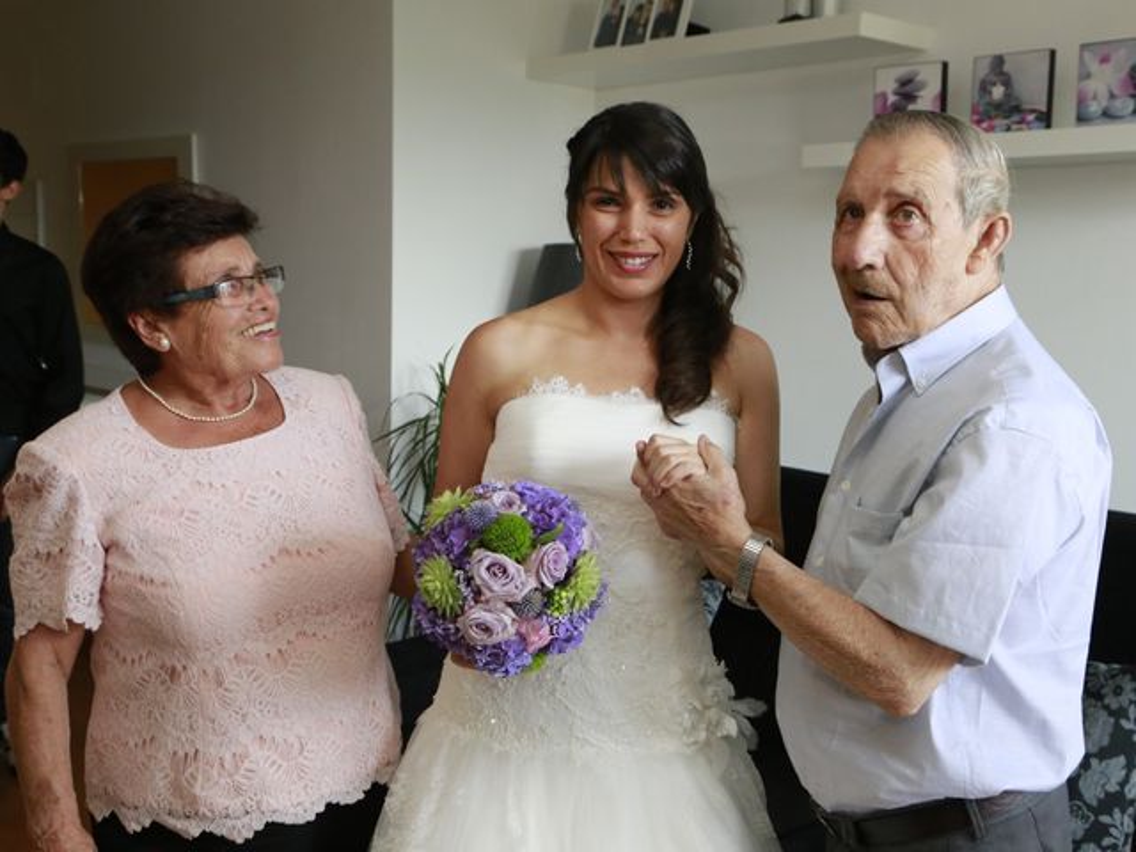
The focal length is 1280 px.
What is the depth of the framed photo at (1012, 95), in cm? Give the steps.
Edges: (971, 88), (1053, 88)
Real size ≈ 22.5 cm
Size in the image = 1053 - 971 = 82 px
Depth = focal length × real size / size in the image = 1280 × 22.5 / 82 = 351.2 cm
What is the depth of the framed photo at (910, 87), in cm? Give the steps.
Edges: (873, 89), (947, 86)
Real size ≈ 21.8 cm
Size in the image = √((947 - 873)² + (89 - 86)²) = 74 px
Depth = focal length × real size / size in the image = 1280 × 21.8 / 74 = 377.1 cm
